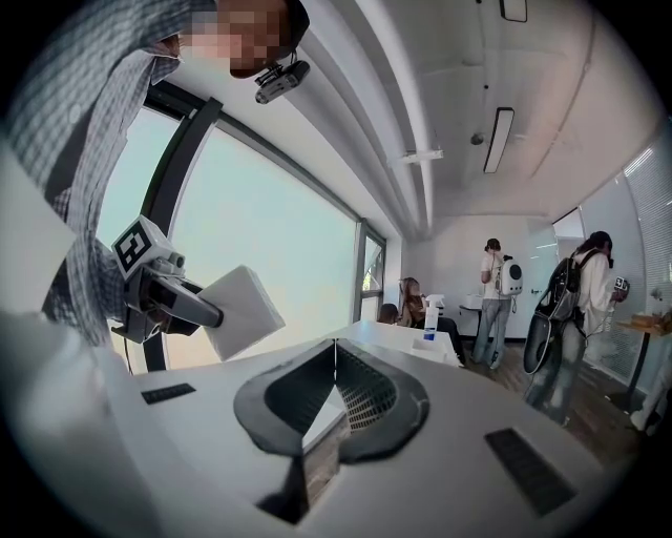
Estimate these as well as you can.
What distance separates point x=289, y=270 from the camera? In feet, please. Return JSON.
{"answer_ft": 3.5}
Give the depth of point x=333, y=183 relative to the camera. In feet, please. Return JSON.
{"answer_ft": 3.9}
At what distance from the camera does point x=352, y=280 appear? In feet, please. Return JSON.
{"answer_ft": 6.0}
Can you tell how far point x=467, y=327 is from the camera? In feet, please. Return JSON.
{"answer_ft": 8.3}
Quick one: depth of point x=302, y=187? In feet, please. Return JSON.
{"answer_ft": 3.8}
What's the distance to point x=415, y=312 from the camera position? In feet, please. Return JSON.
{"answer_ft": 6.7}
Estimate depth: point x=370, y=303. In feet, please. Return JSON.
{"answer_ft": 7.7}
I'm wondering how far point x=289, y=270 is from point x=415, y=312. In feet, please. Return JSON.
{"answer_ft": 6.0}
